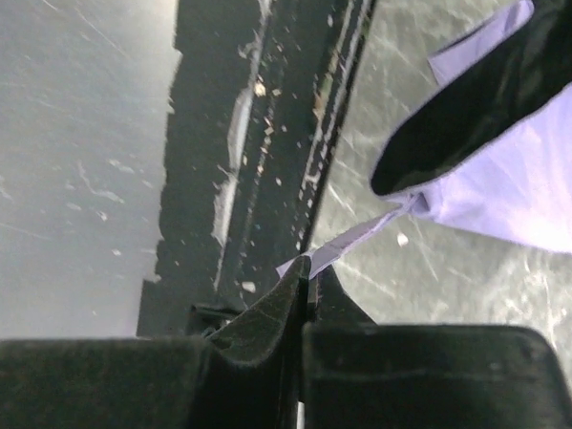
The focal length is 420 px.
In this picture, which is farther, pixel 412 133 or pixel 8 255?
pixel 8 255

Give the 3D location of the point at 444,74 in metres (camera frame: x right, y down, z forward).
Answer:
(0.109, -0.097, 0.274)

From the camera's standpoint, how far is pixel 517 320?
370 millimetres

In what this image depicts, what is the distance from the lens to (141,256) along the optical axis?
0.352m

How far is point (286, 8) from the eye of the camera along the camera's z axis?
0.262 meters

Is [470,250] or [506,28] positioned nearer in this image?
[506,28]

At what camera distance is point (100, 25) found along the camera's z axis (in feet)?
0.898

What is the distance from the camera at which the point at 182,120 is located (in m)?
0.298

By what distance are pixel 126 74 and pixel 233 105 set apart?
72 mm

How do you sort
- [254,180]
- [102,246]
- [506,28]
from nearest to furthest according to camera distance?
1. [506,28]
2. [254,180]
3. [102,246]

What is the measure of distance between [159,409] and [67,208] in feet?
1.127

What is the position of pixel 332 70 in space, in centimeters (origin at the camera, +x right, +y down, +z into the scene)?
(3.2, -9.8, 27.9)

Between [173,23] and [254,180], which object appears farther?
[254,180]

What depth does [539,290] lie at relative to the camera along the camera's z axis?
0.354 meters

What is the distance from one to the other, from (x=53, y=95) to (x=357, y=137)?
21.1 centimetres

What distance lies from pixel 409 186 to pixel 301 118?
0.090 meters

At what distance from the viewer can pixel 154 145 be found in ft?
1.009

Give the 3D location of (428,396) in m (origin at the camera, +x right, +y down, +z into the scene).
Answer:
(0.011, 0.014, 0.030)

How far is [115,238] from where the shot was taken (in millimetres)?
346

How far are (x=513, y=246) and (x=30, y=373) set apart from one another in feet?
1.209

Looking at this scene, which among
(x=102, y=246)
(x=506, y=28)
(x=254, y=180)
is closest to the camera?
(x=506, y=28)

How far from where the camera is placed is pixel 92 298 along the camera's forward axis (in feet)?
1.232

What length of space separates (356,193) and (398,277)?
0.295 feet
